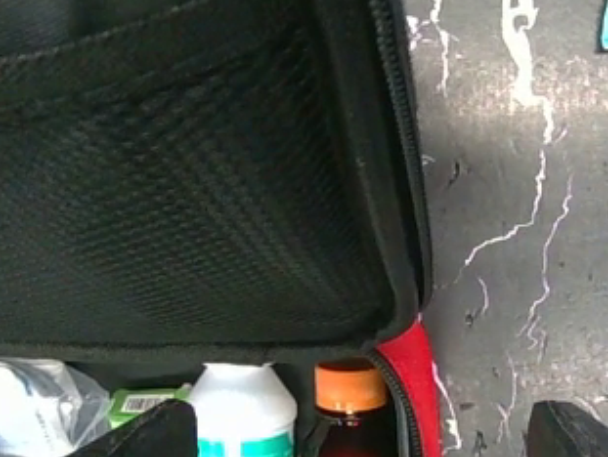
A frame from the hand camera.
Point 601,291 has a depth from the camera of 12 inches.
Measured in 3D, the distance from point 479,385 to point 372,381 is 2 inches.
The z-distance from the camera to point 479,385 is 13 inches.
